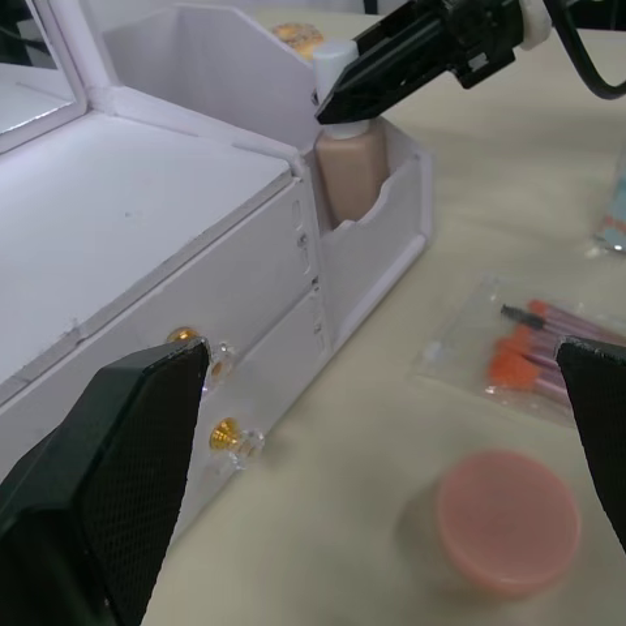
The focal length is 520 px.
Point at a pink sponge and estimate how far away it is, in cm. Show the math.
Pixel: (509, 518)
Edges: (508, 451), (508, 595)
Size in pixels = 595 - 451 = 144 px
True size ~ 5.7 cm
Distance = focal length * true size / size in pixels = 520 * 5.7 / 144 = 20.6 cm
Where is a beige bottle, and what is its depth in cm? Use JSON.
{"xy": [352, 162], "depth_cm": 27.7}
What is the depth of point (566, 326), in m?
0.281
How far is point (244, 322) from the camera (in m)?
0.193
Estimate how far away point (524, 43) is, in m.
0.251
